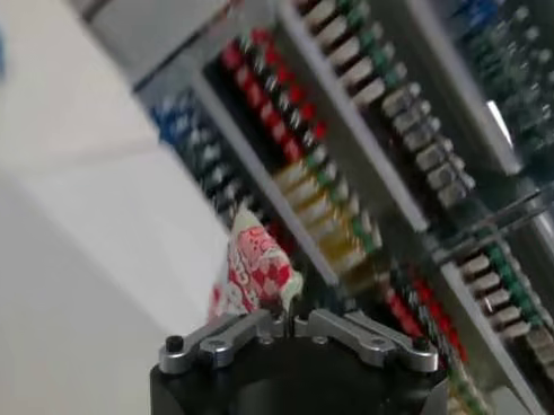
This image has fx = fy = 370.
Checking point (44,248) against point (138,303), the one with less depth is point (44,248).
From point (468,276) to point (144,74) it is 1.31 metres.
As far as I can tell, point (396,129) is 1.25 metres from the camera.
The depth of point (468,276) is 1.35 metres.
Measured from the camera, the closer of point (220,81) and point (234,152) is point (220,81).
Point (144,74) lies at roughly 1.17 metres from the camera.
